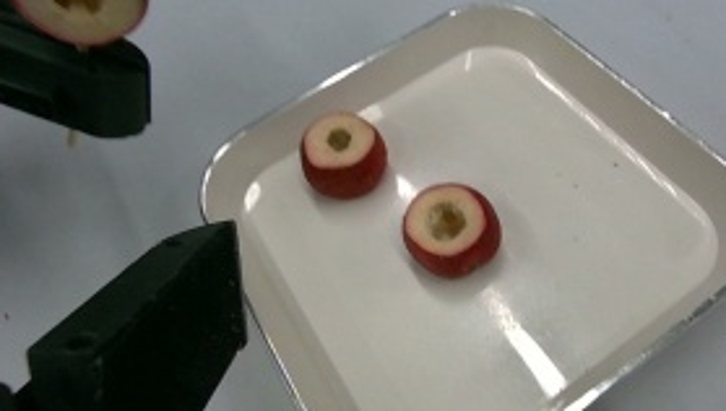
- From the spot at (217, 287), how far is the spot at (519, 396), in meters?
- about 0.110 metres
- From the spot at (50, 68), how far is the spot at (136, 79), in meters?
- about 0.020 metres
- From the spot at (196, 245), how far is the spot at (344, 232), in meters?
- about 0.125 metres
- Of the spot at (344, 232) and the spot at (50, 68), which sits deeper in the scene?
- the spot at (344, 232)
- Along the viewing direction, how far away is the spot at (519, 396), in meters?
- about 0.162 metres
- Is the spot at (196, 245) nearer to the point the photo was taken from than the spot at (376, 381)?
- yep
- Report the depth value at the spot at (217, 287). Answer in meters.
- about 0.087 metres
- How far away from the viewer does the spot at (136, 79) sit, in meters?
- about 0.158 metres
